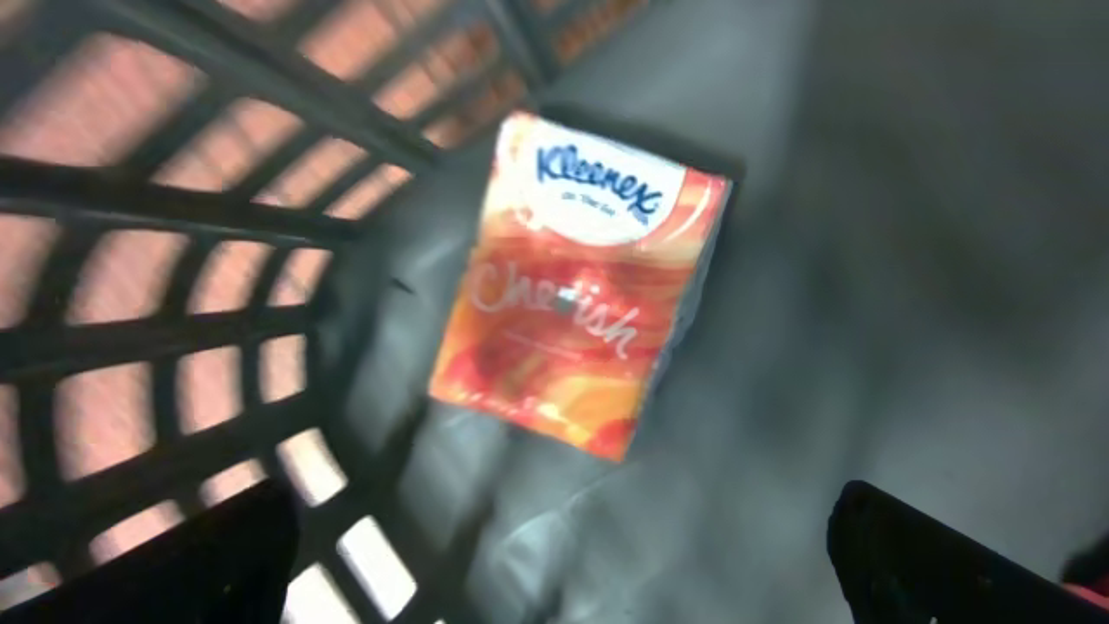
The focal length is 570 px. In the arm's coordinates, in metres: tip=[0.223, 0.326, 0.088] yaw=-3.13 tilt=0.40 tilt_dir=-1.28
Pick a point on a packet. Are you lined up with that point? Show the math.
Packet: pixel (579, 293)
Spot straight below the gripper: (575, 438)
Error right in the image ≈ 0.000 m
Error up in the image ≈ 0.036 m
Image right, in the arm's axes = (cos(yaw), sin(yaw)) = (cos(-3.13), sin(-3.13)) = (-1.000, -0.012)
Image up, in the arm's axes = (-sin(yaw), cos(yaw)) = (0.012, -1.000)
Move = error right · image right + error up · image up = 0.000 · (-1.000, -0.012) + 0.036 · (0.012, -1.000) = (0.000, -0.036) m
Target = tip + move = (0.223, 0.326) + (0.000, -0.036) = (0.223, 0.290) m
Distance to move = √(0.000² + (-0.036)²) = 0.036 m
Lined up (within 0.02 m)? 0.036 ≥ 0.02, so no
